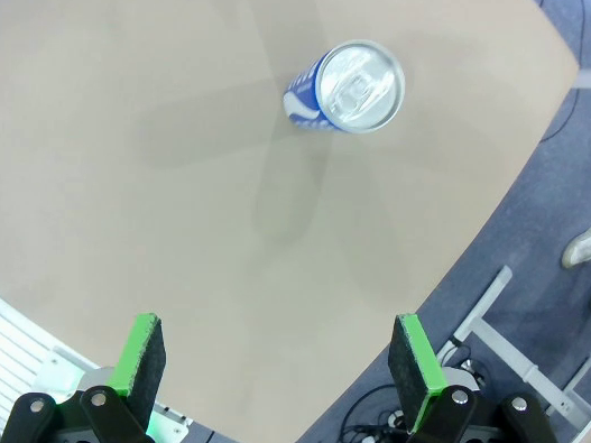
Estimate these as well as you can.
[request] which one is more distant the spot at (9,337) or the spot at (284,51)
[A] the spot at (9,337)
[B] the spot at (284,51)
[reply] A
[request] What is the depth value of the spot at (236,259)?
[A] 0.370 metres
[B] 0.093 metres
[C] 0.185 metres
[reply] A
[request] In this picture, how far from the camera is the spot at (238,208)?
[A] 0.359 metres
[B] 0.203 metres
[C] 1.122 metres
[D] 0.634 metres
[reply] A
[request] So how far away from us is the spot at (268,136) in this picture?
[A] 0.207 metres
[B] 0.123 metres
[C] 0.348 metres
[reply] C
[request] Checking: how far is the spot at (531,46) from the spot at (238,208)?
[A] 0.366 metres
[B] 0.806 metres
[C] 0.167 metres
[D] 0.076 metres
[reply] A
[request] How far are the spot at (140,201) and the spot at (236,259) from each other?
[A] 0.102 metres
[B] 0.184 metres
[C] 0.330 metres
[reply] A
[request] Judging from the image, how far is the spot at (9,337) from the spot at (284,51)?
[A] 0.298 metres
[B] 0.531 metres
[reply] B
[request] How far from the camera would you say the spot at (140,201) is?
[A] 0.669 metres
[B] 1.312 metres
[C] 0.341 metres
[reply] C
